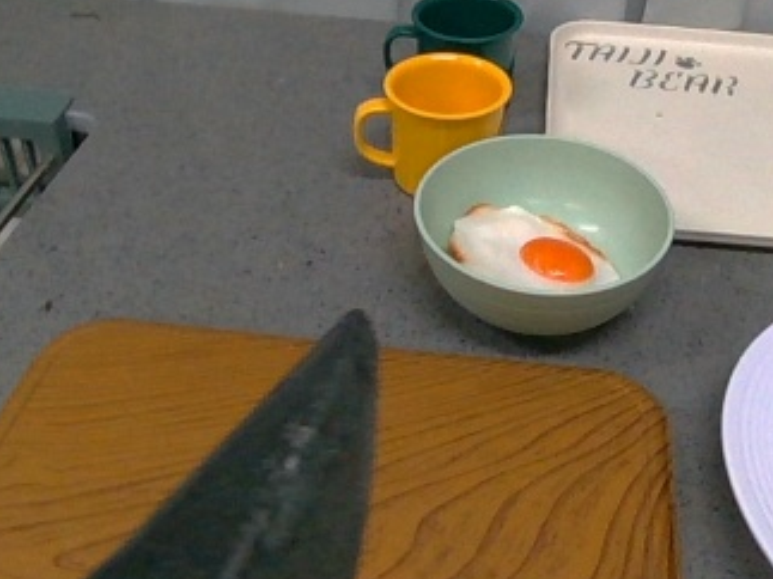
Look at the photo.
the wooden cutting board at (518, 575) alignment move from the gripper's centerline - left 0.003 meters, down 0.252 meters
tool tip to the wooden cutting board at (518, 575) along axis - 0.161 meters
